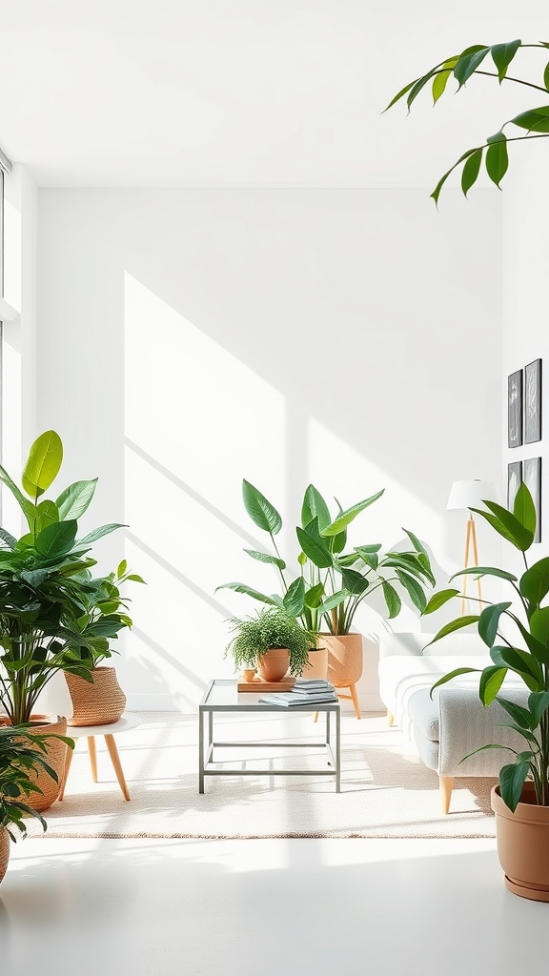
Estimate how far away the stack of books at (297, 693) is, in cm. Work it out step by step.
Opposite edges: (258, 699), (335, 691)
Physical size ≈ 33.5 cm
Size in the image = √((335 - 258)² + (699 - 691)²) = 77 px
Focal length ≈ 900 px
Depth = focal length × physical size / size in the image = 900 × 33.5 / 77 = 391.6 cm
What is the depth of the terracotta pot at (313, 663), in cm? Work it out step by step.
Opposite edges: (318, 646), (318, 680)
Physical size ≈ 18.5 cm
Size in the image = 680 - 646 = 34 px
Depth = focal length × physical size / size in the image = 900 × 18.5 / 34 = 489.7 cm
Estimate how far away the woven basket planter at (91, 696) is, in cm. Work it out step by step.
Opposite edges: (69, 696), (125, 696)
Physical size ≈ 22.8 cm
Size in the image = 125 - 69 = 56 px
Depth = focal length × physical size / size in the image = 900 × 22.8 / 56 = 366.4 cm
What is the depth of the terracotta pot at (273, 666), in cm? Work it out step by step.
Opposite edges: (273, 649), (273, 683)
Physical size ≈ 15.5 cm
Size in the image = 683 - 649 = 34 px
Depth = focal length × physical size / size in the image = 900 × 15.5 / 34 = 410.3 cm
